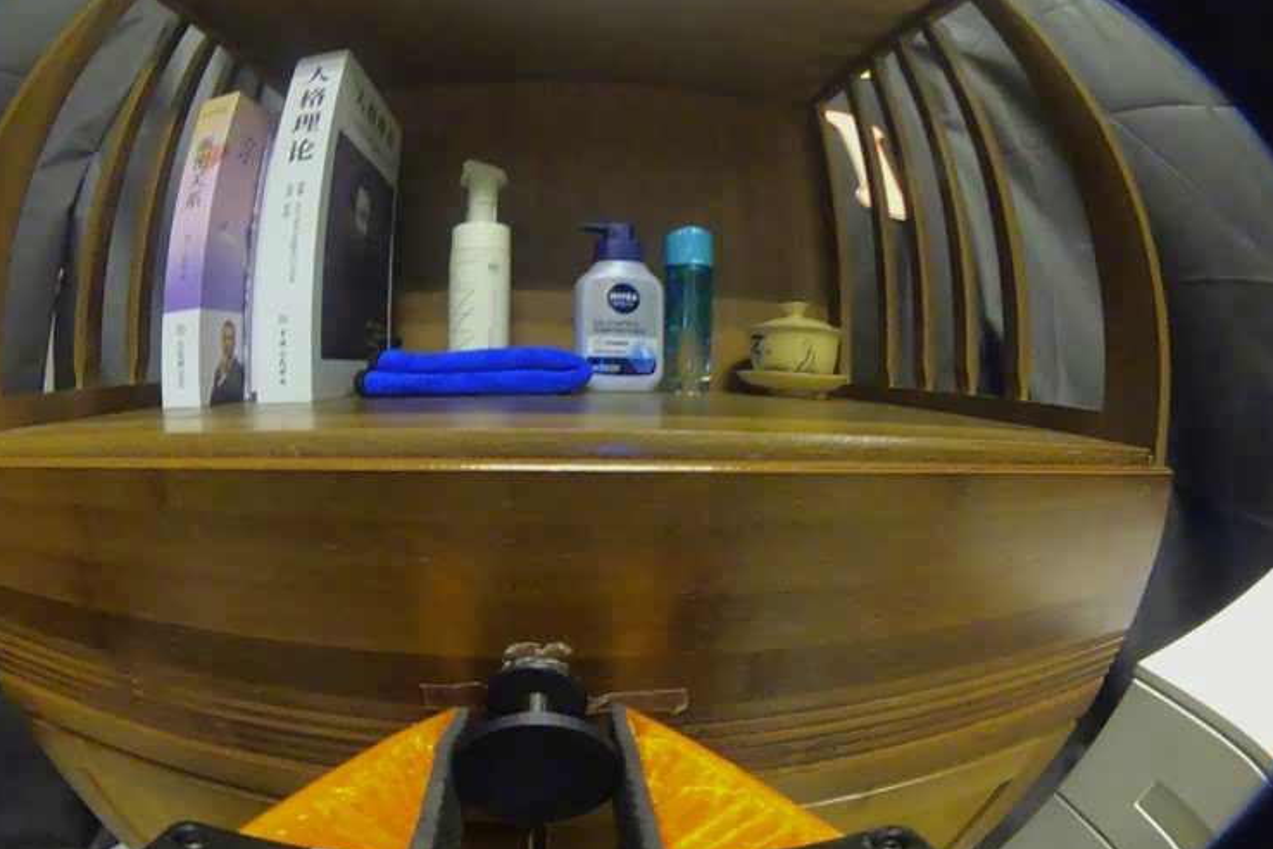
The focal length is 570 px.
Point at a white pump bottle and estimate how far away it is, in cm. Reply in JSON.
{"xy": [478, 238], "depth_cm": 35.3}
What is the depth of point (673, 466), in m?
0.13
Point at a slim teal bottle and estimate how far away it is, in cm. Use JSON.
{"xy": [685, 242], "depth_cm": 35.9}
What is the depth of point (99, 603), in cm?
14.1
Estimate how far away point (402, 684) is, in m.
0.15
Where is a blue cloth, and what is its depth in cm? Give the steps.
Position in the image: (485, 371)
Edge pixels: (361, 373), (590, 370)
Apparent span = √((590 − 361)² + (373 − 370)²) = 229 px
Real span ≈ 13.4 cm
Depth = focal length × real span ÷ apparent span = 570 × 13.4 ÷ 229 = 33.4 cm
